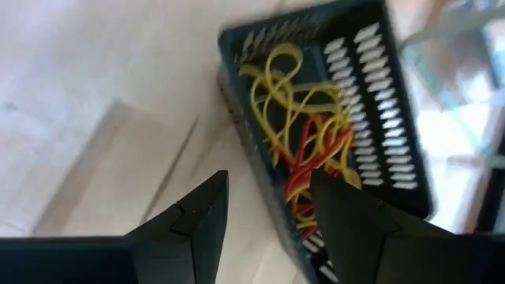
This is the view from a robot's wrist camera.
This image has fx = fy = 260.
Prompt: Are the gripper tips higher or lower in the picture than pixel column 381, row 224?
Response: higher

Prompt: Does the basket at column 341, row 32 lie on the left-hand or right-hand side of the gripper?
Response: right

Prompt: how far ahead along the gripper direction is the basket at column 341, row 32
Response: 93 mm

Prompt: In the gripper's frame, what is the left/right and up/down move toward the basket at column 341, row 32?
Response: right: 50 mm, up: 63 mm

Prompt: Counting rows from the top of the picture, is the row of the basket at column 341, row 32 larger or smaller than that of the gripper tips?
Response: smaller

